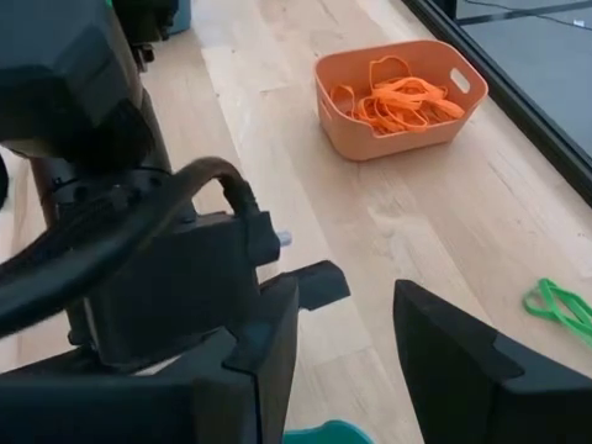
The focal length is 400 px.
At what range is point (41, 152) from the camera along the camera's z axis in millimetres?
137

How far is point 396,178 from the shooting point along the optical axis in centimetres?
37.9

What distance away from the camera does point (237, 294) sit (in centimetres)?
12.9

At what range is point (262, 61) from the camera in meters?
0.479

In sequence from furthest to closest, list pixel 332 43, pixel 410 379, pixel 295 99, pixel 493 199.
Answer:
1. pixel 332 43
2. pixel 295 99
3. pixel 493 199
4. pixel 410 379

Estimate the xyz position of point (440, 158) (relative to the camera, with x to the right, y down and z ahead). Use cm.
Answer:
(14.5, -6.3, 39.5)

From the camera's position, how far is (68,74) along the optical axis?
105mm

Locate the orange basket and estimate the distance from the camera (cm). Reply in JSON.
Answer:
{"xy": [400, 95], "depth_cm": 38.1}

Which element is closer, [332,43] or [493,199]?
[493,199]

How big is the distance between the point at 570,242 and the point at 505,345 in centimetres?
34.2

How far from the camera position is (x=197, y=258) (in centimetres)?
12.5

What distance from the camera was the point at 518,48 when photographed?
6.712 ft

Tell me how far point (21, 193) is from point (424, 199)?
0.360 m

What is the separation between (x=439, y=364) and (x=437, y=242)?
27.9 centimetres

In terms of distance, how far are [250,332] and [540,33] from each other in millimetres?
2686

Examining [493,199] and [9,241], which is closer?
[9,241]

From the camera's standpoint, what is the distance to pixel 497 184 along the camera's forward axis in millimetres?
376

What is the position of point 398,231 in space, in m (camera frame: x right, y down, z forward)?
(0.090, 0.008, 0.345)
